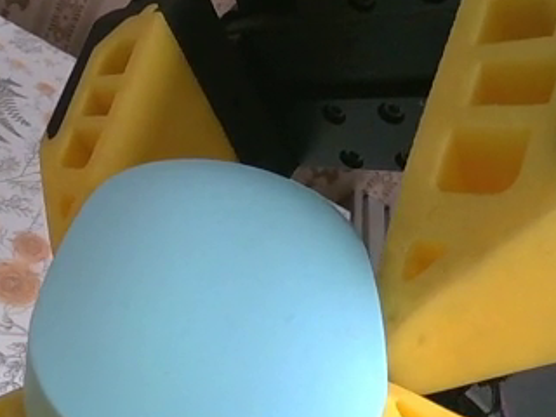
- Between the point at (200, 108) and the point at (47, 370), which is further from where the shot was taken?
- The point at (200, 108).
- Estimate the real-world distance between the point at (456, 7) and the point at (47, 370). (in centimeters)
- Approx. 11.0cm.
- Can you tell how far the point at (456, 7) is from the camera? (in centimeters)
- Approx. 13.9cm.
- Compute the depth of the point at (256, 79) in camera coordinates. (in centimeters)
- Approx. 17.7cm.
